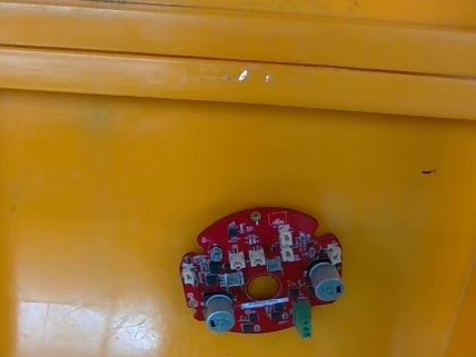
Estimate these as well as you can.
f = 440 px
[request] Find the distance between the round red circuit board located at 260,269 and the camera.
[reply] ~24.9 cm
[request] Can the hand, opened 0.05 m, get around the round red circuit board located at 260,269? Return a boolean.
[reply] false
